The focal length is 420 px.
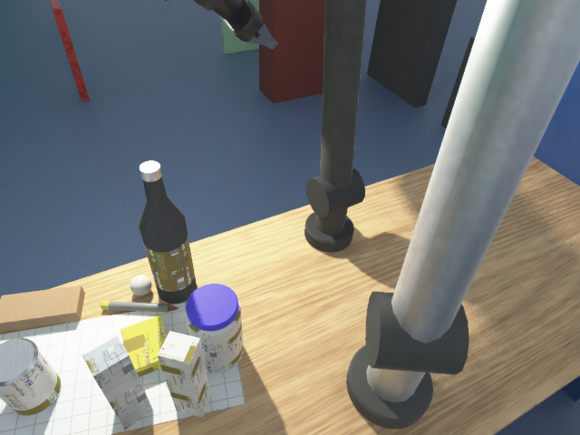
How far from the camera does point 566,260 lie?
37.13 inches

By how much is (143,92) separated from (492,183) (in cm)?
269.7

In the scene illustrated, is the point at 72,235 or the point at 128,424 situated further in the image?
the point at 72,235

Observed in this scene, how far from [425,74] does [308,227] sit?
2.044 meters

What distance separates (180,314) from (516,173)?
2.051 feet

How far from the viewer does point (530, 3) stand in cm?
29.5

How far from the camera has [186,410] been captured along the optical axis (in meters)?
0.653

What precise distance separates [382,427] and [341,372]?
0.351 ft

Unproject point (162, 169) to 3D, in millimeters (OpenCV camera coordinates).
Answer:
(-651, -243, 2138)

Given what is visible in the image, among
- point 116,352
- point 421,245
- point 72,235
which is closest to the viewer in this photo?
point 421,245

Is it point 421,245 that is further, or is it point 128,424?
point 128,424

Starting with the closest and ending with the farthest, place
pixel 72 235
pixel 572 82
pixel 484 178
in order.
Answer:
1. pixel 484 178
2. pixel 572 82
3. pixel 72 235

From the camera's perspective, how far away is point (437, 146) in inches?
95.23

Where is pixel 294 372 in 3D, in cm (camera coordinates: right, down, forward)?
(0.7, 26.8, 72.1)

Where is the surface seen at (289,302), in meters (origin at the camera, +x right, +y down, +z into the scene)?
(-0.001, 0.167, 0.826)

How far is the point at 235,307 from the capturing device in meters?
0.638

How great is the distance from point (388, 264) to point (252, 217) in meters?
1.086

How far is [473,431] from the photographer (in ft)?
2.183

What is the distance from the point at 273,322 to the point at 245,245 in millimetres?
206

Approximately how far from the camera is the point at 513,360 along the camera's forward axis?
759 millimetres

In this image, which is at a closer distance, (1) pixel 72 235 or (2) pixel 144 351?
(2) pixel 144 351

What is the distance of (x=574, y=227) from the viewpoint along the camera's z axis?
1.023m

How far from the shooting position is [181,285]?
78.0cm
